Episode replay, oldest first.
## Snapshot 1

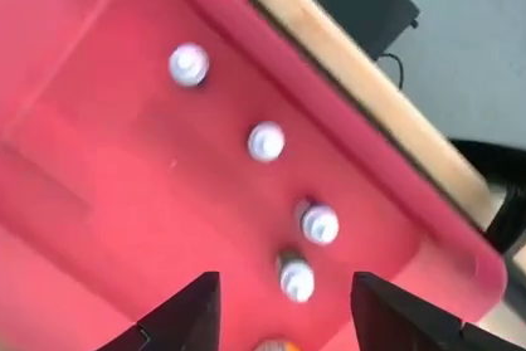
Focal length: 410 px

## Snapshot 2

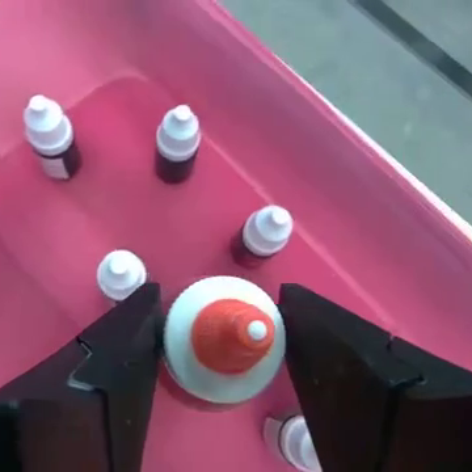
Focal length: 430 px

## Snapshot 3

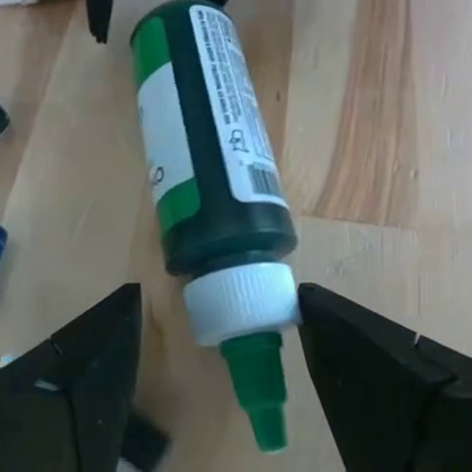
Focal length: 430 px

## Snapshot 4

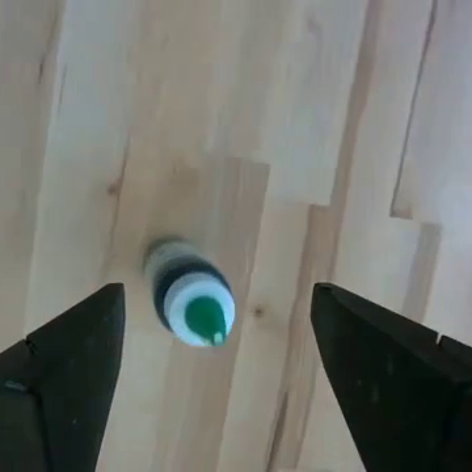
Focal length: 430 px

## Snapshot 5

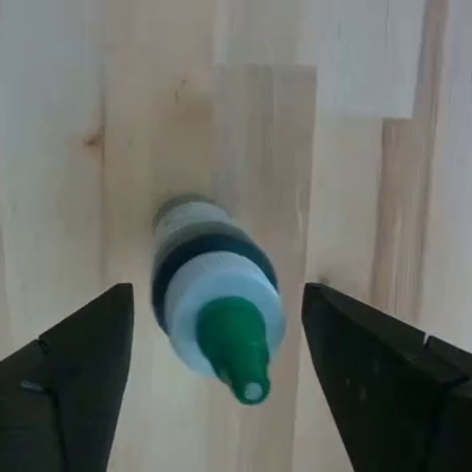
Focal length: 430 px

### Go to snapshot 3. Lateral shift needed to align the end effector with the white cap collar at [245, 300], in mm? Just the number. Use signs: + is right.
2

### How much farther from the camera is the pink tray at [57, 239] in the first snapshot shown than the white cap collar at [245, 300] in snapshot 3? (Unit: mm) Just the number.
152

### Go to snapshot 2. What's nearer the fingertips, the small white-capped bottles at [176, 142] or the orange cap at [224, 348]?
orange cap

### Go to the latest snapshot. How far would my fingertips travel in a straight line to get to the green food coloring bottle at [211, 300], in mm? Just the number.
17

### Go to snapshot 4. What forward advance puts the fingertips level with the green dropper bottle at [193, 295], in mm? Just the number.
53

